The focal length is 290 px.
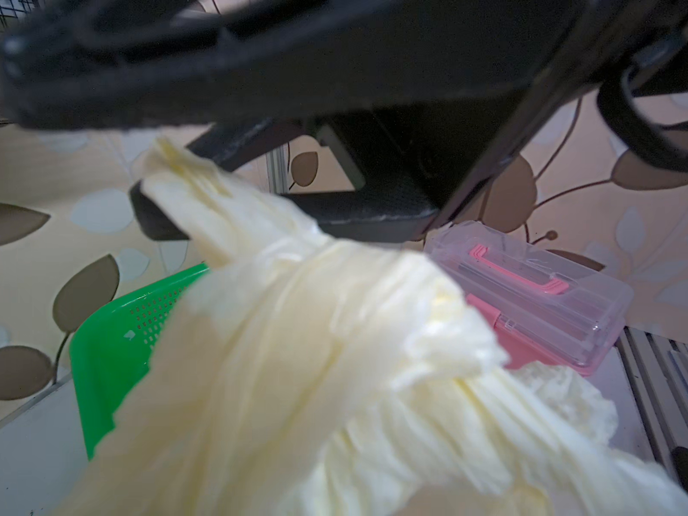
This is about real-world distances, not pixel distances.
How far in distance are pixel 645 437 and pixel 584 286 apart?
179mm

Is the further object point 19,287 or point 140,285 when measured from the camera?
point 140,285

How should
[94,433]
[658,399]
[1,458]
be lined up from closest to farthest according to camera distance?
[94,433] < [1,458] < [658,399]

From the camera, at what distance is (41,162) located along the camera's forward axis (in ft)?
1.113

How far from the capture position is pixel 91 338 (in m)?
0.344

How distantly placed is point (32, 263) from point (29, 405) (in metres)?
0.182

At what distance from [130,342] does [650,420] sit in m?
0.697

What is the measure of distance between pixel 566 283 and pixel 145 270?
2.144 ft

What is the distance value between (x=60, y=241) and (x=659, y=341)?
92.2 cm

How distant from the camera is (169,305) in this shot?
1.404 ft

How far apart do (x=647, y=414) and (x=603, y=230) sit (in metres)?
0.247

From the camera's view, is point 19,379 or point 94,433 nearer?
point 94,433

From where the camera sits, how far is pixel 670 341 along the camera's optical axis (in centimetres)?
49.4

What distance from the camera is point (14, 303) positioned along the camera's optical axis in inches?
13.68

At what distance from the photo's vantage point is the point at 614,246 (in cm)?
47.7

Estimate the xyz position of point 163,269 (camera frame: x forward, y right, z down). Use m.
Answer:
(0.520, -0.336, 0.020)

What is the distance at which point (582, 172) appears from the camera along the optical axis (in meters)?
0.454

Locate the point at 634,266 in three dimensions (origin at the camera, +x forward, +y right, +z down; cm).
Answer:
(47.5, 46.3, 1.3)

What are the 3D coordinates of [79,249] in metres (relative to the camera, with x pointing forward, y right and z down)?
(0.397, -0.380, -0.012)

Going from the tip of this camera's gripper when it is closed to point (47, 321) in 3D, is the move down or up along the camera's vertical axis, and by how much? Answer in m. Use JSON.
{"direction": "down", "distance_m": 0.032}

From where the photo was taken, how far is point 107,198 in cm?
41.3

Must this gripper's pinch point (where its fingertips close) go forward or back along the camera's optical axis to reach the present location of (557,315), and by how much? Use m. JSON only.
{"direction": "forward", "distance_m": 0.272}

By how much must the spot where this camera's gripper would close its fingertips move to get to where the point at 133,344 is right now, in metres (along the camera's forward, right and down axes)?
(0.301, -0.297, 0.064)

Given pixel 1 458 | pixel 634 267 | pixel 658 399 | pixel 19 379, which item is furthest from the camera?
pixel 634 267

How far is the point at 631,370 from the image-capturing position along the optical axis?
1.453ft

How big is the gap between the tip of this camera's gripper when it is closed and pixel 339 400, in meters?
0.051
